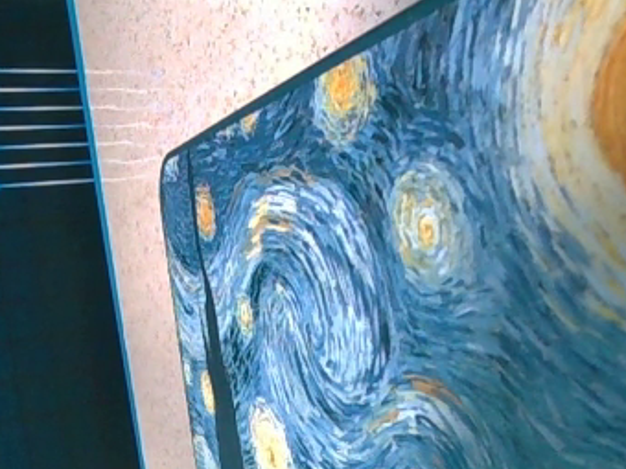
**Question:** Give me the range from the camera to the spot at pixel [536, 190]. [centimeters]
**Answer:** 7

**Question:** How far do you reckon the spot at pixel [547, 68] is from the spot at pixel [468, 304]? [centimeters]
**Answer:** 3

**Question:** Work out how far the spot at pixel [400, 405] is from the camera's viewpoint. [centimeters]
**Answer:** 10

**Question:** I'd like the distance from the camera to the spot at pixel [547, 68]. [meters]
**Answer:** 0.07

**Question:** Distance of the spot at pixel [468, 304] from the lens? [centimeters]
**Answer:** 8

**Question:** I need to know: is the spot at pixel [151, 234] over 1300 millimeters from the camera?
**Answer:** No.

